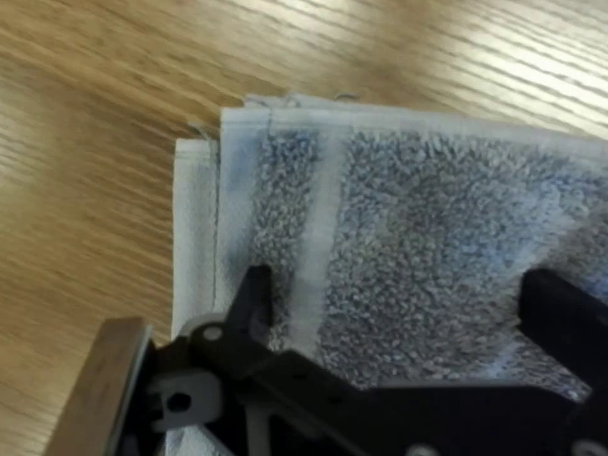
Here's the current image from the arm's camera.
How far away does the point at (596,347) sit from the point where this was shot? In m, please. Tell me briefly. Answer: Roughly 0.095 m.
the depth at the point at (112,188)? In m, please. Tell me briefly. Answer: 0.160 m or so.
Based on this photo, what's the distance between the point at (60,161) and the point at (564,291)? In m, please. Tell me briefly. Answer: approx 0.166 m
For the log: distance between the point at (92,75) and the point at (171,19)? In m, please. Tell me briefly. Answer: About 0.032 m apart.
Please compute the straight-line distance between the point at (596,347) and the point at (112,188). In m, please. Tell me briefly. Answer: Best guess: 0.147 m.
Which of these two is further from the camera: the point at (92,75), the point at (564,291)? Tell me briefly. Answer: The point at (92,75), by depth.
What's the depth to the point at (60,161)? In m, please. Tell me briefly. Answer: About 0.160 m.
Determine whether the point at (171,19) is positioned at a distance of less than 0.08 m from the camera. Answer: no
